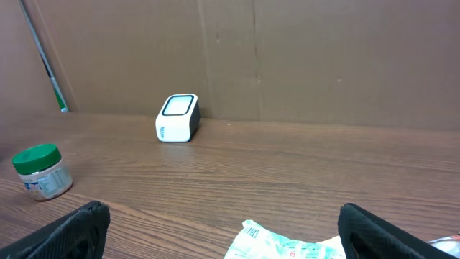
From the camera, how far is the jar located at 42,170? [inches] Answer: 16 in
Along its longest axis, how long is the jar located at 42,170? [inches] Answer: 4 in
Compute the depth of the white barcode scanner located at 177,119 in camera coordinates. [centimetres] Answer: 56 cm
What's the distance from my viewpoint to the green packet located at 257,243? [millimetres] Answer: 270 mm
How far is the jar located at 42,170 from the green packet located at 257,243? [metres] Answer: 0.38 m
